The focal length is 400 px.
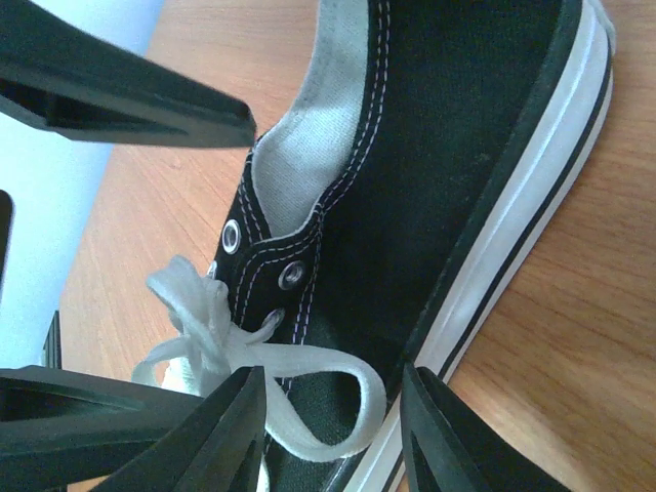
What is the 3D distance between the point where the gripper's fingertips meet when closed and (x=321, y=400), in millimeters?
18

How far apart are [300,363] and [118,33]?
2.140 ft

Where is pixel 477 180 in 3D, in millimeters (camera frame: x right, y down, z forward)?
(33, -14, 89)

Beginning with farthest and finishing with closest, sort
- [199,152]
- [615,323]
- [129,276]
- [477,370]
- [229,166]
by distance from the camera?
[129,276] > [199,152] > [229,166] > [477,370] > [615,323]

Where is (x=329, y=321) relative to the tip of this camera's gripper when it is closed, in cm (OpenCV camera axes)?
(-0.1, -1.2, 2.0)

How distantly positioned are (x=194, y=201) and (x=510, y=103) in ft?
0.83

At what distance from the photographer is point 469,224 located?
9.0 cm

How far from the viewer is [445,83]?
94mm

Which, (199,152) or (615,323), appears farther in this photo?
(199,152)

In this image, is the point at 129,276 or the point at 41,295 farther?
the point at 41,295

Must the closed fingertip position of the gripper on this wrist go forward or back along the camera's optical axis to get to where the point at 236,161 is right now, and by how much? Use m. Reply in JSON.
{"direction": "forward", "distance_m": 0.161}

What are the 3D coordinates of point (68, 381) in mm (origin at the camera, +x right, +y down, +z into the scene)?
(-65, 34, 100)

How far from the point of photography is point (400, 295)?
10.0 centimetres

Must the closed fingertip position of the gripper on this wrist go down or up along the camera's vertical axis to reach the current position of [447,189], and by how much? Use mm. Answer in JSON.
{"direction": "up", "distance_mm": 47}

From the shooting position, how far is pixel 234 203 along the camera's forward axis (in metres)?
0.12

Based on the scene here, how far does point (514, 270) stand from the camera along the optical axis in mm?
103

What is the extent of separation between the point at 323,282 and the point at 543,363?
61mm

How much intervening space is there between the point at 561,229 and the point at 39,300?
0.79 metres

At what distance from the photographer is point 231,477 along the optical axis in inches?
2.57

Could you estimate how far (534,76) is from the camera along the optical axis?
8.4 centimetres

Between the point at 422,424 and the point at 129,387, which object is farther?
the point at 129,387

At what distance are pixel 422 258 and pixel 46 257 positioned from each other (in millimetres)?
725

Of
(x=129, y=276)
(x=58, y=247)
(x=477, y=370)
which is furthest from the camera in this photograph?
(x=58, y=247)

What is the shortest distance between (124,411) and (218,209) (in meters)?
0.18

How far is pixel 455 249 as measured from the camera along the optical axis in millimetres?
91

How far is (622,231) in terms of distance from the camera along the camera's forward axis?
0.304ft

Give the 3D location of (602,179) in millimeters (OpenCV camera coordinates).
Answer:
(67, -16, 98)
